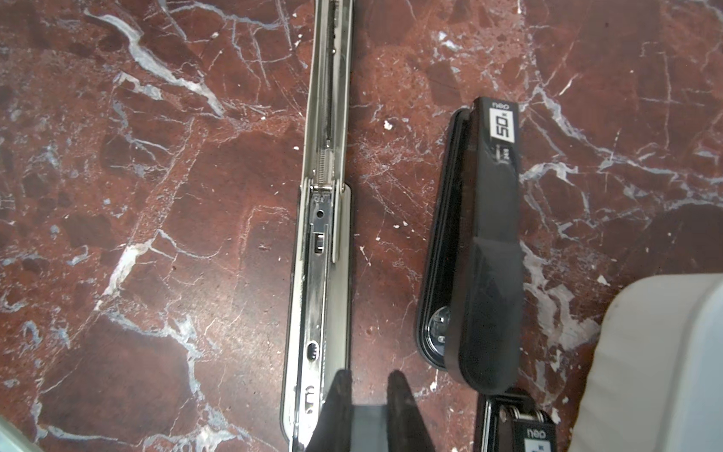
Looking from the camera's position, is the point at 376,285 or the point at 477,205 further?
the point at 376,285

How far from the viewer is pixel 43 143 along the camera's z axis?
7.97 inches

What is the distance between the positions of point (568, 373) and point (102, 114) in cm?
35.3

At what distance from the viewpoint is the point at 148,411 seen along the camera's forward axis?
18.9cm

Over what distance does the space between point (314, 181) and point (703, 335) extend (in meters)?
0.193

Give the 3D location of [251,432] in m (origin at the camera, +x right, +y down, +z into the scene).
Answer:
(-0.069, 0.121, 0.187)

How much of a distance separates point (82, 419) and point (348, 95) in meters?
0.254

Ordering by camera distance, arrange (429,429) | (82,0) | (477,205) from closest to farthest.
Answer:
(477,205) → (429,429) → (82,0)

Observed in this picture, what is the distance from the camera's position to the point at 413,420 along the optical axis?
70mm

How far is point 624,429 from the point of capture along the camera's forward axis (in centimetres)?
14.0

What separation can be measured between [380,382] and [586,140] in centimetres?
20.6

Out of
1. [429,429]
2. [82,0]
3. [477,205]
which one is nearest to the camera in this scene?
[477,205]

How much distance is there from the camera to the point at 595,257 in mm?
191

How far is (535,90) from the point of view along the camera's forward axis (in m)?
0.199

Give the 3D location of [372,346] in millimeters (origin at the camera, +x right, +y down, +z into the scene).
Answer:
(7, 73, 189)

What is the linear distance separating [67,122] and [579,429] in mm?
378

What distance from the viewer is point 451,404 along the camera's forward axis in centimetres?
18.6

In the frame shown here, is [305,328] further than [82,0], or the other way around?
[82,0]

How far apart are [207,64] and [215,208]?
3.80 inches

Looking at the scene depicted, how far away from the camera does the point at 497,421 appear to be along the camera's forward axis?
0.170 m

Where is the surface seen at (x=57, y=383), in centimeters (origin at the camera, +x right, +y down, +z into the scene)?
(-19.5, 9.4, 19.1)

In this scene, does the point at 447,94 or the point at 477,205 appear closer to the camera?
the point at 477,205

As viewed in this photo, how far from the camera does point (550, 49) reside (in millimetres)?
201
